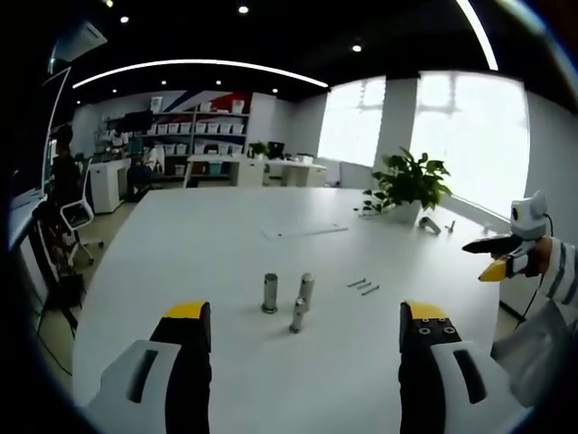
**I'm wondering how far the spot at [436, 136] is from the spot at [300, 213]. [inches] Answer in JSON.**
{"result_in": 96.2}

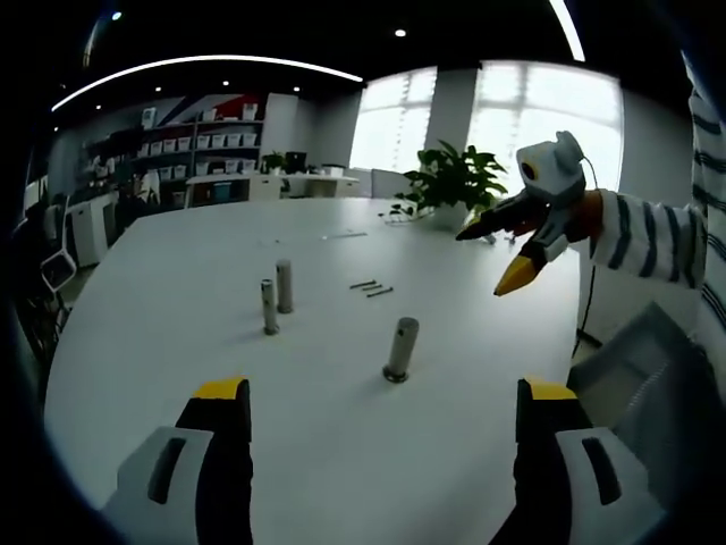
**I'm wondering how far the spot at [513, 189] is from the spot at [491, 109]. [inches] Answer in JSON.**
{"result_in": 39.0}

